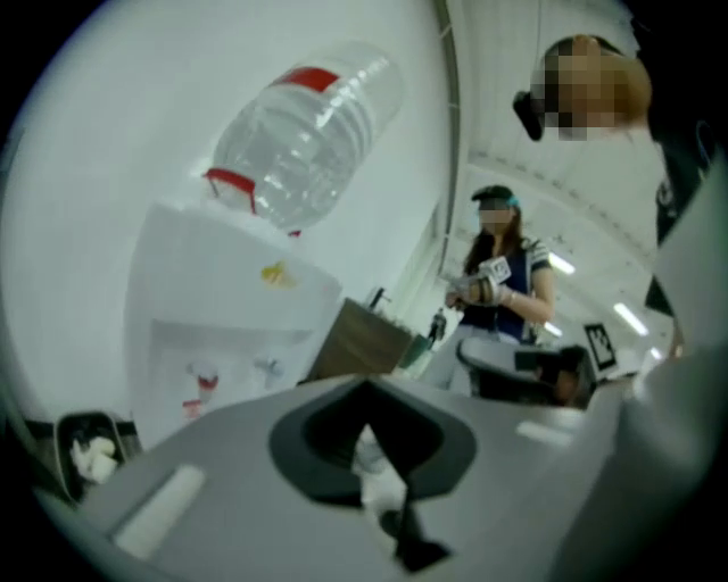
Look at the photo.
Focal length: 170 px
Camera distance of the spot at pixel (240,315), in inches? Approximately 6.5 inches.
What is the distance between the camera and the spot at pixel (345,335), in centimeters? Approximately 101.7 centimeters.
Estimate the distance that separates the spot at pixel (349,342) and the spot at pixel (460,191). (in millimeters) Approximately 2346 millimeters.
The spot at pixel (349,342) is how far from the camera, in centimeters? Approximately 100.1 centimeters.
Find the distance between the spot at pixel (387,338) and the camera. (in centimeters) Approximately 93.0 centimeters.
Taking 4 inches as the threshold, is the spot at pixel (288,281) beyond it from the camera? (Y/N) Y.
